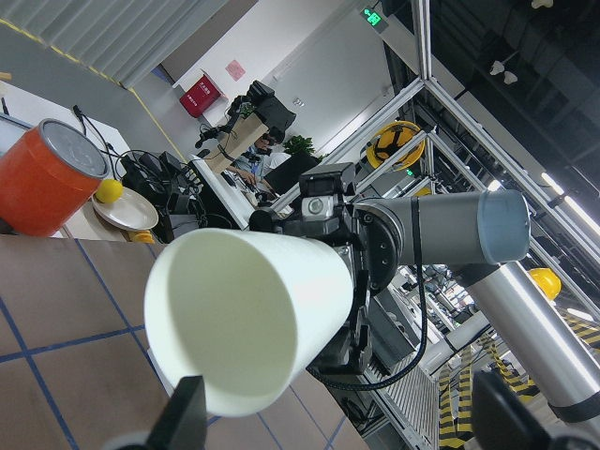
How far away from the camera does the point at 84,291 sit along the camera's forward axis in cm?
84.6

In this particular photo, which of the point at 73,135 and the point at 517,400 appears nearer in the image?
the point at 517,400

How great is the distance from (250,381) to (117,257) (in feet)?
3.06

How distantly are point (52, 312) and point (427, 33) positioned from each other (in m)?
1.21

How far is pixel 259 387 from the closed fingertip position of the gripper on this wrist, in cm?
3.2

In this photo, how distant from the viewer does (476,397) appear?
14.1 centimetres

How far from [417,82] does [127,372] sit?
1261 millimetres

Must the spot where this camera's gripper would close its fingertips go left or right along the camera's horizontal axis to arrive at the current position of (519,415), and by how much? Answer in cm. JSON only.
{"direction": "right", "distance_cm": 4.5}

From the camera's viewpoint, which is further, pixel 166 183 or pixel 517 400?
pixel 166 183

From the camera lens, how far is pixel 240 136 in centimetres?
249.8

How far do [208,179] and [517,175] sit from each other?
5.123 ft

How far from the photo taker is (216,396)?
177 millimetres

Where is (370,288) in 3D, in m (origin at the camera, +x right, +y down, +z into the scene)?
(0.051, 0.046, 0.327)

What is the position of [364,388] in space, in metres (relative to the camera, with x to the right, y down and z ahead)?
(0.044, 0.116, 0.310)

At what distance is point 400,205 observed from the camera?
44.5 centimetres

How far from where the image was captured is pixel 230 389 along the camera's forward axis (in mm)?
178

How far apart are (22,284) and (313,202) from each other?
0.68m

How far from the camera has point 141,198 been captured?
132.2 centimetres

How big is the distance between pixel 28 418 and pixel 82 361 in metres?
0.14

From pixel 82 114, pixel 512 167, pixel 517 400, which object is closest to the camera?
pixel 517 400

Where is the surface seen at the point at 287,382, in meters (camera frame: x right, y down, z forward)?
(-0.006, 0.057, 0.160)

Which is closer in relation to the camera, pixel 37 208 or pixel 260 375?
pixel 260 375

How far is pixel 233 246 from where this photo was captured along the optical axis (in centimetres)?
17.3

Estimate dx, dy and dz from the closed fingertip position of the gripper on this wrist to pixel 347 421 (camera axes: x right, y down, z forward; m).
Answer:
(0.134, 0.581, 1.263)

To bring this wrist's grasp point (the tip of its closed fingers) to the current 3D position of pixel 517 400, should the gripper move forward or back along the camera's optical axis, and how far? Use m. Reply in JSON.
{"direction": "back", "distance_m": 0.037}

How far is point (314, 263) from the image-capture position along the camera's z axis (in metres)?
0.20

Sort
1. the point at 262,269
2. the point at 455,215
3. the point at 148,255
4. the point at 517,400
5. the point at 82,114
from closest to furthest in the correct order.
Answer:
the point at 517,400
the point at 262,269
the point at 455,215
the point at 148,255
the point at 82,114
